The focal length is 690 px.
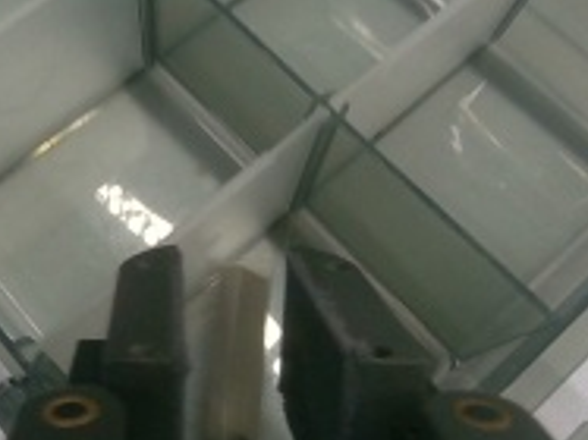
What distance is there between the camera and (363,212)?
0.132 metres

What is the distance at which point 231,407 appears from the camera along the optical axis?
11.7 centimetres

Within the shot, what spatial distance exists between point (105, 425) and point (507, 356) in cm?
7.2

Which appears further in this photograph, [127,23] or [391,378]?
[127,23]

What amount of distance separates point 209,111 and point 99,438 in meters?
0.106

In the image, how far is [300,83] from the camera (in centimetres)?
11.8

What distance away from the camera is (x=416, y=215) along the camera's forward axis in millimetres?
117

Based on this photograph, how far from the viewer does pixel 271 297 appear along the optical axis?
5.37 inches

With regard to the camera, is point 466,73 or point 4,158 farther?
point 466,73

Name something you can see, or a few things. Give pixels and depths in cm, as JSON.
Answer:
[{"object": "small pale cylinder", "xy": [231, 369], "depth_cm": 12.1}]

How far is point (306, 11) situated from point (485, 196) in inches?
2.40

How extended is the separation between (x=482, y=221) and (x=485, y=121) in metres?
0.025

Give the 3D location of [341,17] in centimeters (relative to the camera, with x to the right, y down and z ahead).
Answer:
(1.0, -4.9, 17.3)

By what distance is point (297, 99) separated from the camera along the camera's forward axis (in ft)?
0.401

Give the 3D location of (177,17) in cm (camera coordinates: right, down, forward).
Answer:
(-2.3, -4.0, 13.6)

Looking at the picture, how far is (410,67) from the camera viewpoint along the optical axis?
136 mm

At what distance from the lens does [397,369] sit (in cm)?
7.2

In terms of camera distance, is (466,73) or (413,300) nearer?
(413,300)
